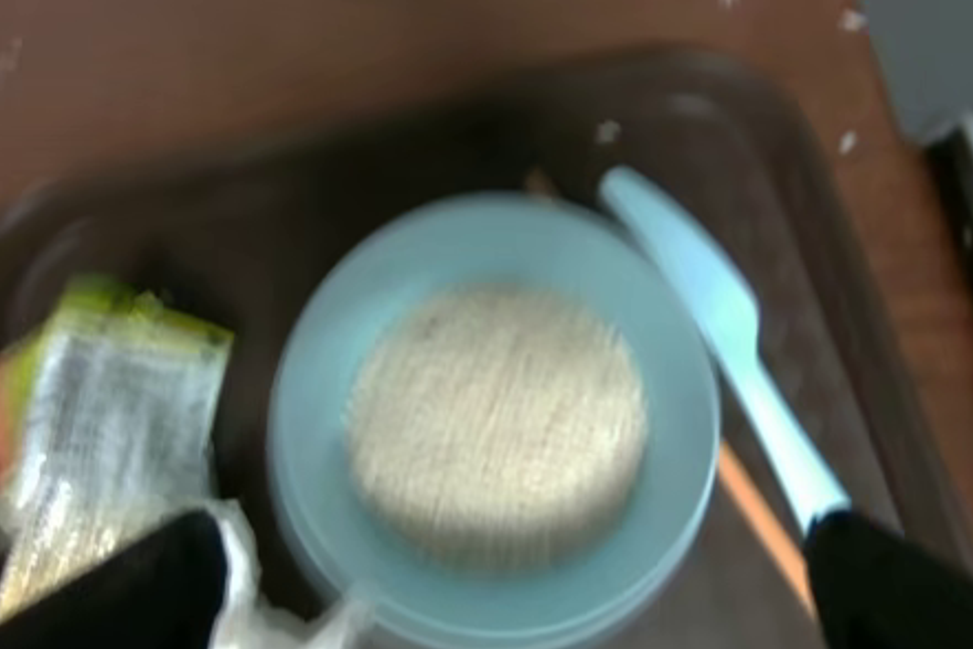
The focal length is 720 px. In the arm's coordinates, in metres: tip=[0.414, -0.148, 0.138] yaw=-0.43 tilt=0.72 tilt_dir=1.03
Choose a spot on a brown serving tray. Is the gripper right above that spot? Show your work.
Brown serving tray: pixel (223, 228)
Going straight down, the gripper lands at: (476, 510)
Error right in the image ≈ -0.088 m
Error up in the image ≈ 0.091 m
Image right, in the arm's axes = (cos(yaw), sin(yaw)) = (cos(-0.43), sin(-0.43)) = (0.909, -0.417)
Image up, in the arm's axes = (-sin(yaw), cos(yaw)) = (0.417, 0.909)
Move = error right × image right + error up × image up = -0.088 × (0.909, -0.417) + 0.091 × (0.417, 0.909) = (-0.042, 0.119) m
Goal = tip + move = (0.414, -0.148) + (-0.042, 0.119) = (0.372, -0.029) m
Distance to move = √((-0.042)² + 0.119²) = 0.126 m
Lined up (within 0.02 m)? 0.126 ≥ 0.02, so no
